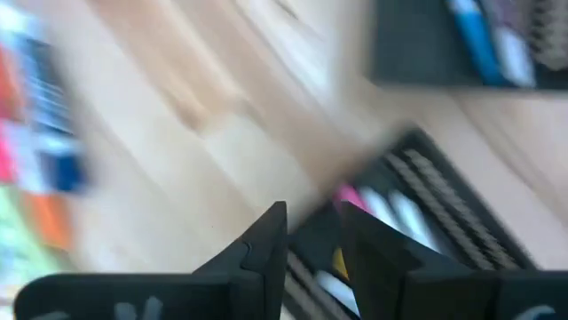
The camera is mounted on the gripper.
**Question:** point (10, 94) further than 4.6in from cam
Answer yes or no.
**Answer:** Yes

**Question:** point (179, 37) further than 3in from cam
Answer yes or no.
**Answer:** Yes

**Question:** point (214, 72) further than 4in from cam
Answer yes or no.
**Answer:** Yes

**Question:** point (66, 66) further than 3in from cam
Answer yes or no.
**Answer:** Yes

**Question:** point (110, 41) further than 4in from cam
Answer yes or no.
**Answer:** Yes

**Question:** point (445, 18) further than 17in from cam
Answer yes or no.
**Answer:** No

